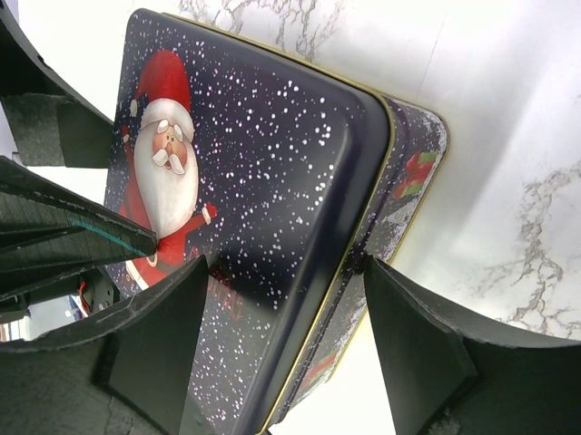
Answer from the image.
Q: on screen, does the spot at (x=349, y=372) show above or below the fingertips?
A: Below.
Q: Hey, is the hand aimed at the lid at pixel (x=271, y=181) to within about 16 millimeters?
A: No.
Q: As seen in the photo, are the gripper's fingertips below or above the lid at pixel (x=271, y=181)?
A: Below.
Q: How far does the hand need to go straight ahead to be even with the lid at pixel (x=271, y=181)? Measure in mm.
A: 11 millimeters.
